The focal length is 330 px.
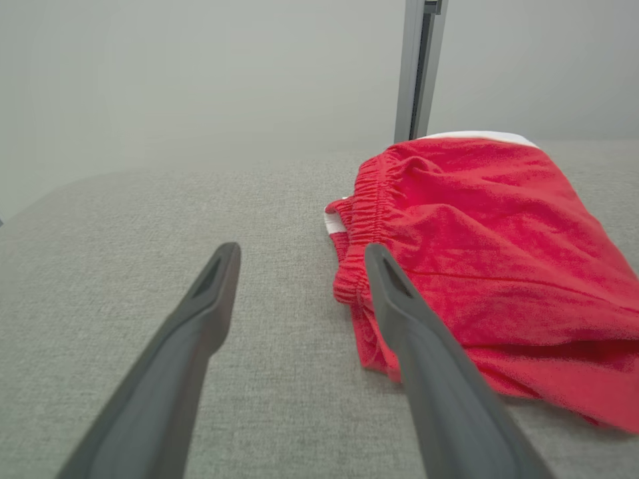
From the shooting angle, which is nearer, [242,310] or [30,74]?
[242,310]

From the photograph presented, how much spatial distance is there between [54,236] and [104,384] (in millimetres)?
191

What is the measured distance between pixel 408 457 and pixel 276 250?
0.478 ft

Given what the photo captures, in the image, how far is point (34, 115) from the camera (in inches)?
23.95

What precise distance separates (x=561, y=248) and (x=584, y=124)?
0.66 meters

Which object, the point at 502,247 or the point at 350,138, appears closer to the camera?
the point at 502,247

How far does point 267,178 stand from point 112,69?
1.503ft

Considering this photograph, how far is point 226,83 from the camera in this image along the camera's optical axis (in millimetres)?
582

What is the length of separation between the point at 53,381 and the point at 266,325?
0.12m

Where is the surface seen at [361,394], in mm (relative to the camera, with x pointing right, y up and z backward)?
(20, -71, -152)

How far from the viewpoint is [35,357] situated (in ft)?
0.60

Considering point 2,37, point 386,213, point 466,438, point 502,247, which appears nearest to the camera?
point 466,438

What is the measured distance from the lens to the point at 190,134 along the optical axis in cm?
64.3

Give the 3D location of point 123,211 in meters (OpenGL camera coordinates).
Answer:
(-0.187, 0.027, -0.307)

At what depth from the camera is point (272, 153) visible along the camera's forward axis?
66.9 cm

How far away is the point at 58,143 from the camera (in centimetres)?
64.8

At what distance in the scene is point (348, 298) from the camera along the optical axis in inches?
6.45

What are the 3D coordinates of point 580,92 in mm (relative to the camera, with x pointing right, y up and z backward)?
(488, 275, -589)

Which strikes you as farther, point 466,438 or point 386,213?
point 386,213

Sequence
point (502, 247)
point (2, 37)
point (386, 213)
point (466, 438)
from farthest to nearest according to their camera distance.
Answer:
point (2, 37), point (386, 213), point (502, 247), point (466, 438)

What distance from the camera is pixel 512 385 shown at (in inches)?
5.24

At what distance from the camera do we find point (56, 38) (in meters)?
0.52
